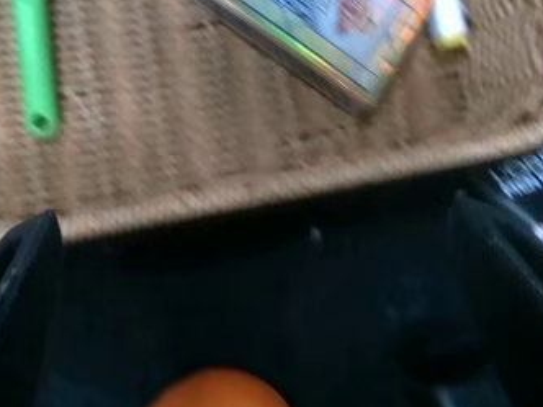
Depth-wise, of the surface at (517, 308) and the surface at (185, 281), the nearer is the surface at (517, 308).
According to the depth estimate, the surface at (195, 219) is 254 mm from the camera.
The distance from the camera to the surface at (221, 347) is 255 mm.
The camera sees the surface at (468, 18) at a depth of 269 mm.
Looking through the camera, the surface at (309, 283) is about 267 mm away.
